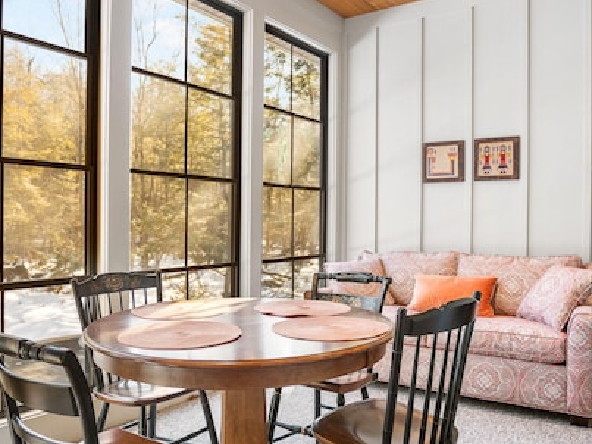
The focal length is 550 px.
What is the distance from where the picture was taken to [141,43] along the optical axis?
316 centimetres

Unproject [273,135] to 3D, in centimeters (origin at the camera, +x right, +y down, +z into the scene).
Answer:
(-18, -67, 429)

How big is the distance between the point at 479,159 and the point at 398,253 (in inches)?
38.2

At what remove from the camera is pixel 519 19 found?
167 inches

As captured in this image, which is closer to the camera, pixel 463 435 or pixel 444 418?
pixel 444 418

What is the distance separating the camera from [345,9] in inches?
189

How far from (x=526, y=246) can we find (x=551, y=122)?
0.93 metres

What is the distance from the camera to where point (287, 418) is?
3.16 metres

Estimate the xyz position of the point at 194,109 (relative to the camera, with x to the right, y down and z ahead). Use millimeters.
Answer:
(-655, -723, 3515)

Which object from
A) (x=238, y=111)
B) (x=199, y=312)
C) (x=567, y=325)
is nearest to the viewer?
(x=199, y=312)

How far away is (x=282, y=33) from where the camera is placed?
14.3ft

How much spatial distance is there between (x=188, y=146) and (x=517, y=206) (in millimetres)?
2515

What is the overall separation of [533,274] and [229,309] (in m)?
2.45

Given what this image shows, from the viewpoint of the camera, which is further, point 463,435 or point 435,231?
point 435,231

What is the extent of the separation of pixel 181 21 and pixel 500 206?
271 centimetres

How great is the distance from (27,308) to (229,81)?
2.04 metres

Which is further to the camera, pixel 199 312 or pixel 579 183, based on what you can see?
pixel 579 183

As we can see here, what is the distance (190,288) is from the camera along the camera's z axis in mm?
3474

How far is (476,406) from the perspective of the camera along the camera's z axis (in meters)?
3.46

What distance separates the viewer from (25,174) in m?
2.57

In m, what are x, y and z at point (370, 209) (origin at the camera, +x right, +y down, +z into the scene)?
(0.66, -0.11, 4.88)

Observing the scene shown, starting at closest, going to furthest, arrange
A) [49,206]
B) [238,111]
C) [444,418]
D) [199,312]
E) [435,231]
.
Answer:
[444,418] < [199,312] < [49,206] < [238,111] < [435,231]

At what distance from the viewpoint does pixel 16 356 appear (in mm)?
1252
